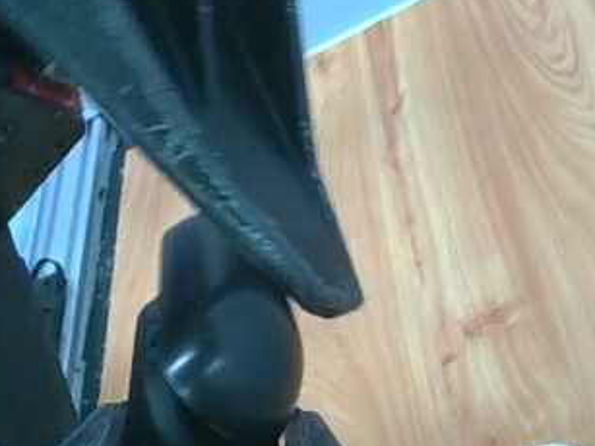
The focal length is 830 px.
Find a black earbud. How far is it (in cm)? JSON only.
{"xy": [219, 346], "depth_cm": 12.0}
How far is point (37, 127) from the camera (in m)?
0.185
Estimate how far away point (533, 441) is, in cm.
41.6
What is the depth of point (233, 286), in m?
0.131
